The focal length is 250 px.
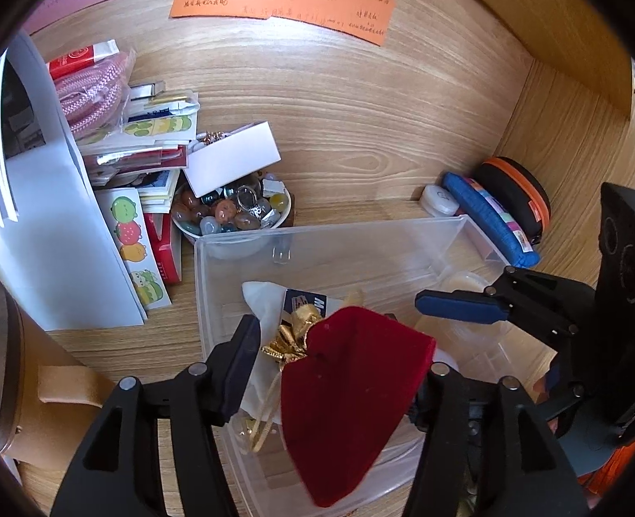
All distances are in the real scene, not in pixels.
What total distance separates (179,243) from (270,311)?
11.1 cm

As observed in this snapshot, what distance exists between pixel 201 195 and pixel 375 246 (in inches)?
5.81

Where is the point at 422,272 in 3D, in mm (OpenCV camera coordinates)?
(119, 16, 271)

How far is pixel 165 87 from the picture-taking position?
0.152 meters

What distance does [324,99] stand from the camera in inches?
8.89

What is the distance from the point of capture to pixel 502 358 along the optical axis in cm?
21.0

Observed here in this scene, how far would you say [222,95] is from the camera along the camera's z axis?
18.5cm

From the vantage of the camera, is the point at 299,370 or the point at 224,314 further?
the point at 224,314

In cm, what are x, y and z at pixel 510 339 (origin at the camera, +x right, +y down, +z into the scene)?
(23.4, 9.9, 23.1)

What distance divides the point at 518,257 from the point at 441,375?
0.999ft

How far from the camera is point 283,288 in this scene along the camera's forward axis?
172 millimetres

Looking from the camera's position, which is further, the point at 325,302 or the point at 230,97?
the point at 230,97

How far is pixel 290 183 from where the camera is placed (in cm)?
28.7

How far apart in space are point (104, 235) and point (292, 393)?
0.448ft

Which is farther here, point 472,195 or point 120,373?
point 472,195

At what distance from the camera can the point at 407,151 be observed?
0.317m

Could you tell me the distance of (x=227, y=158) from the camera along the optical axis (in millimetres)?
167
